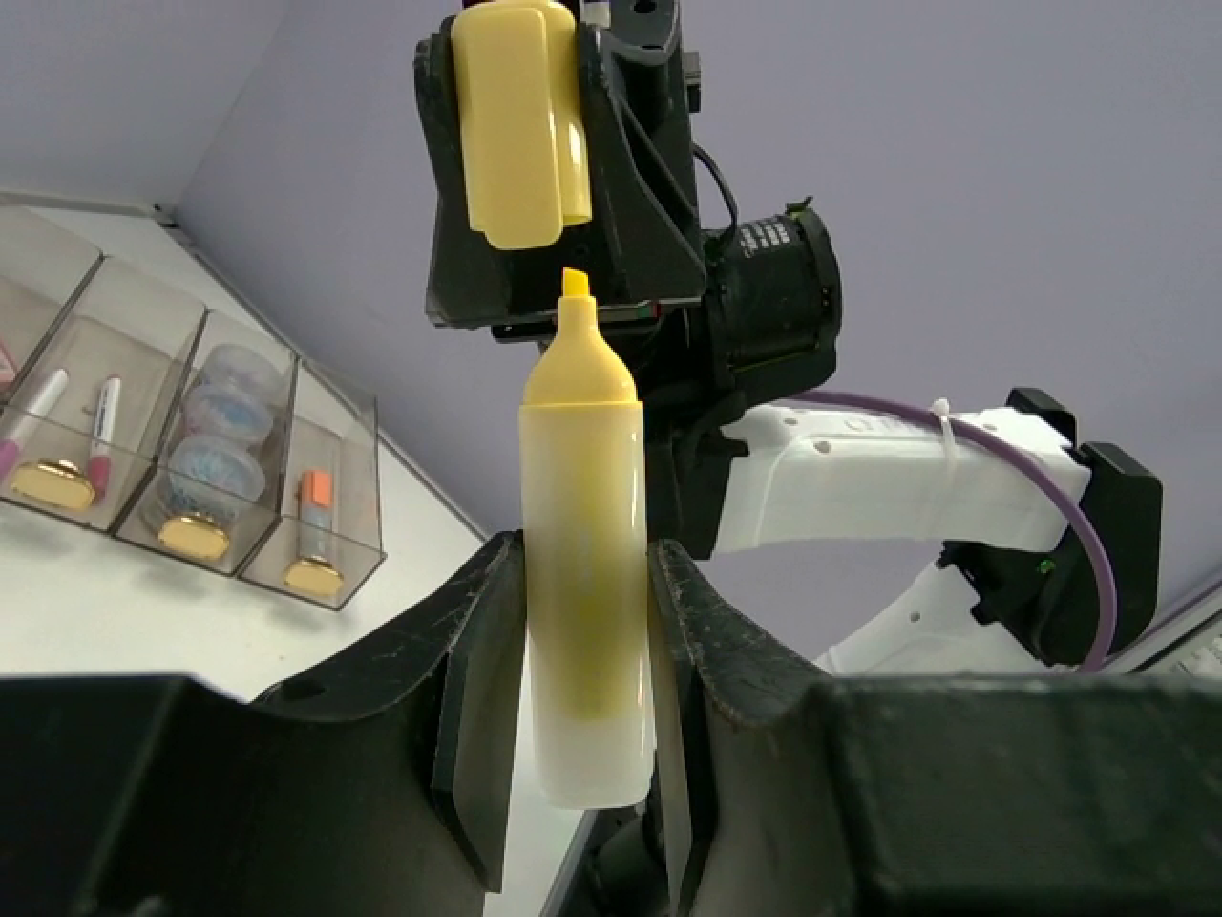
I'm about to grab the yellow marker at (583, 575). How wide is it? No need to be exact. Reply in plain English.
Somewhere near 2cm.
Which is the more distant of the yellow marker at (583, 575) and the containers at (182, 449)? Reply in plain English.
The more distant is the containers.
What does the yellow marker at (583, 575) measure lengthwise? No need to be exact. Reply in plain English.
I make the yellow marker at (583, 575) about 10cm.
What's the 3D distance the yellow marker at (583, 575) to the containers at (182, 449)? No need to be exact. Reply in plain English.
Around 45cm.
